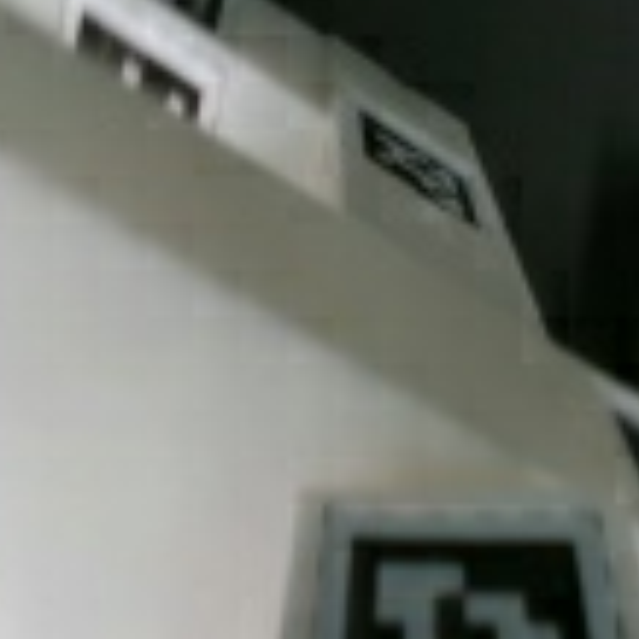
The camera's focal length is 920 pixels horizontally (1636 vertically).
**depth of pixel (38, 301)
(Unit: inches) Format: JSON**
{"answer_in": 3.9}

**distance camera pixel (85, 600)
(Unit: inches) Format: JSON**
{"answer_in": 4.1}

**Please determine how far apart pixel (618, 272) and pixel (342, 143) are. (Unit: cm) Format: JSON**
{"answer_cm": 7.6}

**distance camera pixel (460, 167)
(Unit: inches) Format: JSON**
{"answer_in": 6.6}

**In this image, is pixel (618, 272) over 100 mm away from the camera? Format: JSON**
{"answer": true}

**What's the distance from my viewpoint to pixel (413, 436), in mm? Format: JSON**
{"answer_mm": 103}

